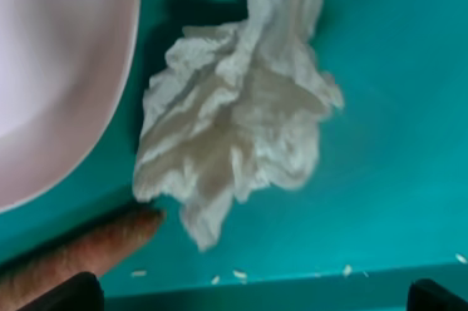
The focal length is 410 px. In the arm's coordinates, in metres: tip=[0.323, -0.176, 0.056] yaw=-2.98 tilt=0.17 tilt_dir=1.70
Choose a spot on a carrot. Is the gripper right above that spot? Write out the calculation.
Carrot: pixel (102, 247)
Spot straight below the gripper: (254, 195)
Error right in the image ≈ -0.058 m
Error up in the image ≈ -0.039 m
Image right, in the arm's axes = (cos(yaw), sin(yaw)) = (cos(-2.98), sin(-2.98)) = (-0.987, -0.161)
Image up, in the arm's axes = (-sin(yaw), cos(yaw)) = (0.161, -0.987)
Move = error right × image right + error up × image up = -0.058 × (-0.987, -0.161) + (-0.039) × (0.161, -0.987) = (0.051, 0.048) m
New position = tip + move = (0.323, -0.176) + (0.051, 0.048) = (0.374, -0.128) m
Length of the move = √(0.051² + 0.048²) = 0.070 m
Lined up (within 0.02 m)? 0.070 ≥ 0.02, so no
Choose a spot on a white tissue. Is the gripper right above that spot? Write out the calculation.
White tissue: pixel (239, 99)
Spot straight below the gripper: (254, 195)
Error right in the image ≈ -0.005 m
Error up in the image ≈ 0.028 m
Image right, in the arm's axes = (cos(yaw), sin(yaw)) = (cos(-2.98), sin(-2.98)) = (-0.987, -0.161)
Image up, in the arm's axes = (-sin(yaw), cos(yaw)) = (0.161, -0.987)
Move = error right × image right + error up × image up = -0.005 × (-0.987, -0.161) + 0.028 × (0.161, -0.987) = (0.009, -0.027) m
New position = tip + move = (0.323, -0.176) + (0.009, -0.027) = (0.332, -0.203) m
Length of the move = √(0.009² + (-0.027)²) = 0.028 m
Lined up (within 0.02 m)? 0.028 ≥ 0.02, so no
